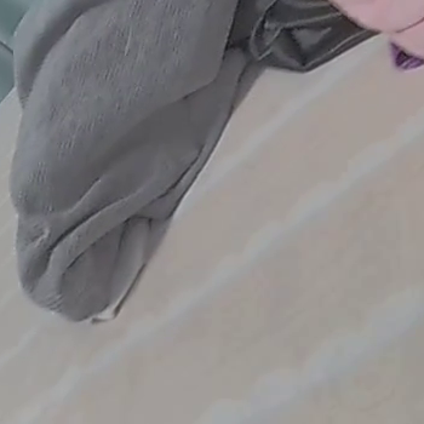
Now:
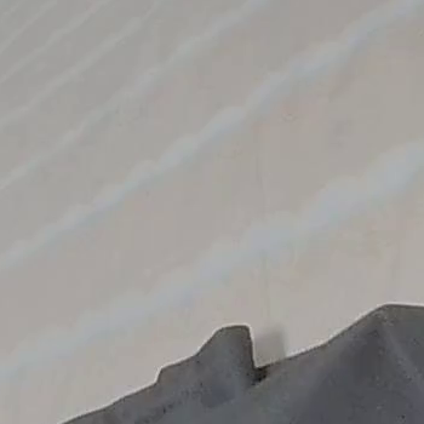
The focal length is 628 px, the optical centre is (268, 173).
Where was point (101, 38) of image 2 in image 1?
out of view
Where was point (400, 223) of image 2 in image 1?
out of view
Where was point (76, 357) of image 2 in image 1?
out of view
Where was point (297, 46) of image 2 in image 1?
[22, 400]
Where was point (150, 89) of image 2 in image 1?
out of view
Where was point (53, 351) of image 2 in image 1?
out of view
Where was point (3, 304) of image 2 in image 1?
out of view
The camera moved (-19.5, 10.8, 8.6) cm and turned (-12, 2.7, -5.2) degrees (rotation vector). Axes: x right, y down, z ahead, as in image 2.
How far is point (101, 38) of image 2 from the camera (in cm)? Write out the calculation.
Same point in image 1: out of view, so can't triangulate
Depth by eye ≈ 46.6 cm
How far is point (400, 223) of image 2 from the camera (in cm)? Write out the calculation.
Same point in image 1: out of view, so can't triangulate
Depth by eye ≈ 20.6 cm
